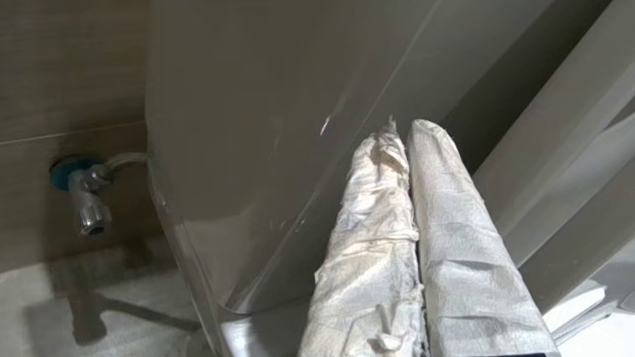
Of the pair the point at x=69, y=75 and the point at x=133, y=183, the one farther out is the point at x=133, y=183.
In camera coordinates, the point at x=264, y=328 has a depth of 12.9 in.
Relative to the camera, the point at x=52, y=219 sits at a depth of 26.6 in.
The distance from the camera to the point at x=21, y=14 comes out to 17.0 in.
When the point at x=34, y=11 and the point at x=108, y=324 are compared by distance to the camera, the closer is the point at x=34, y=11.
